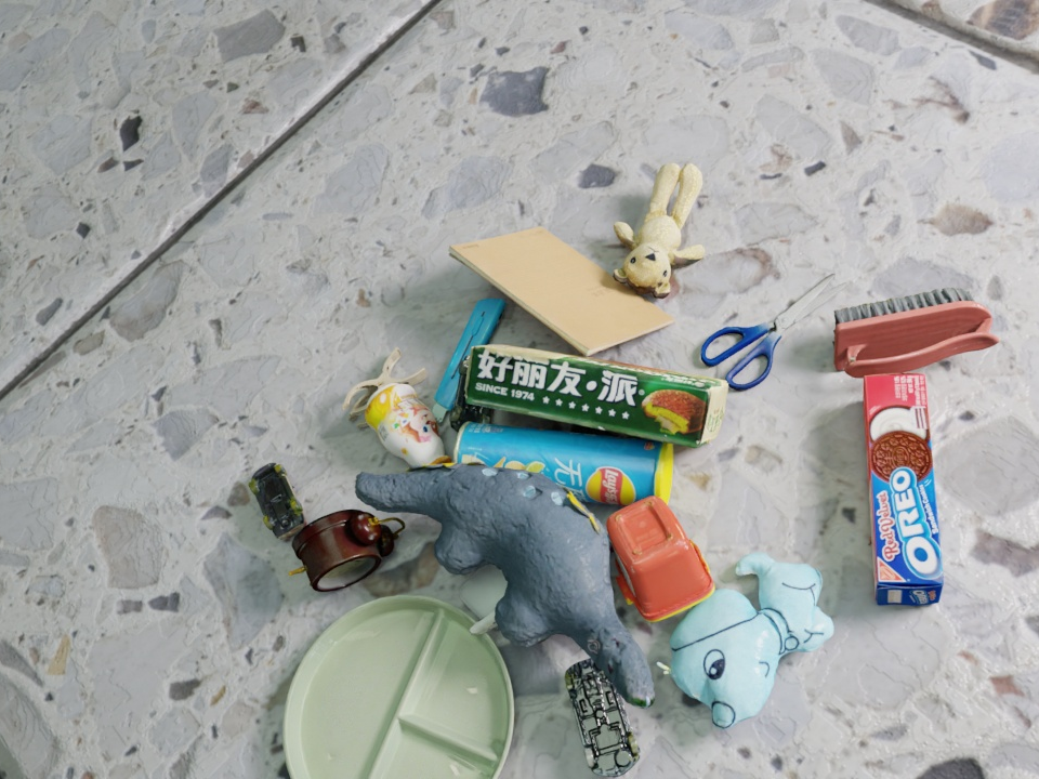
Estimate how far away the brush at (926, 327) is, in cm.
96.1
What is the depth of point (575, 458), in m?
0.956
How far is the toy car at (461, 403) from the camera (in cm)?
107.2
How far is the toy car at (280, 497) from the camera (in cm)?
108.0
